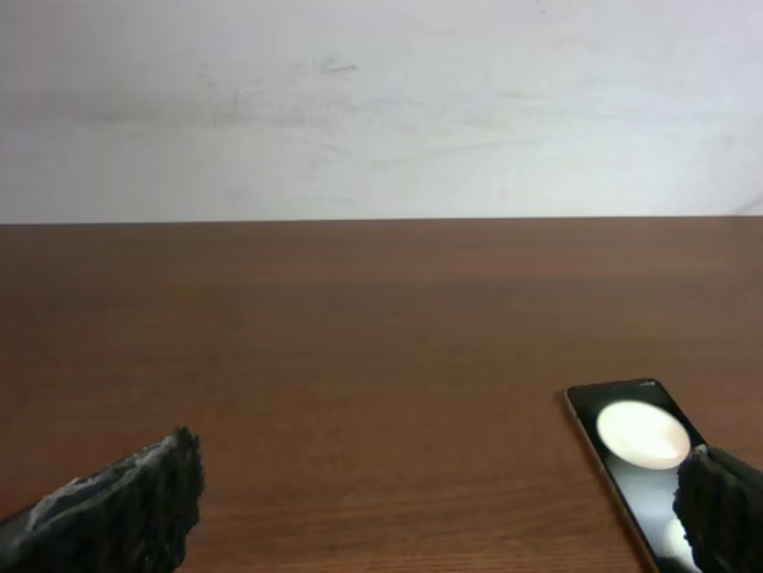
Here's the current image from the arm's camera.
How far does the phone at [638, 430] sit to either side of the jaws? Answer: right: 12.0 cm
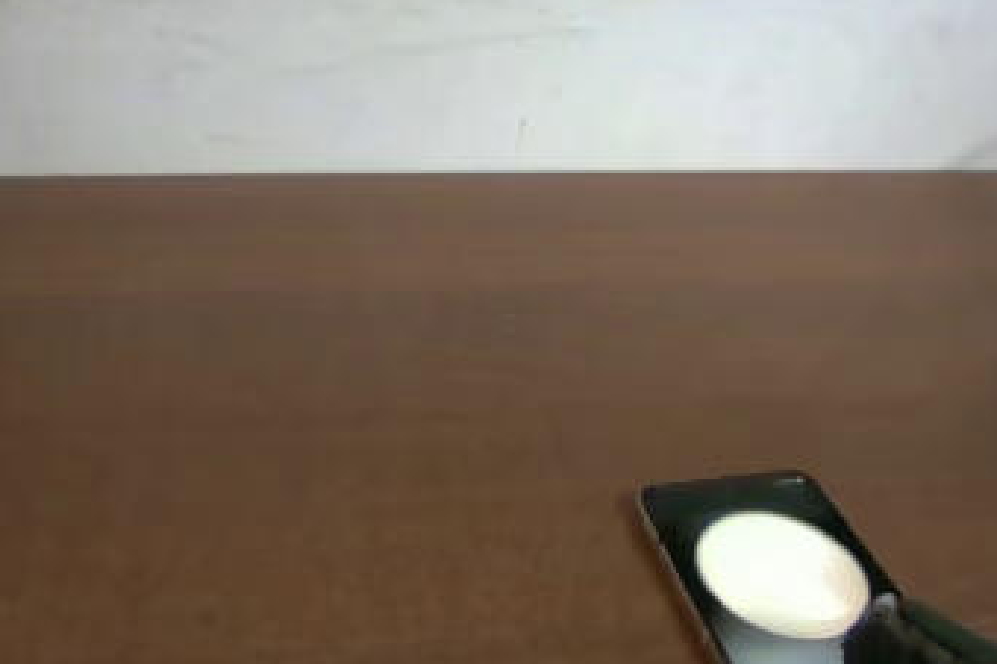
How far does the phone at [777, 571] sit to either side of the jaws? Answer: right: 12.2 cm
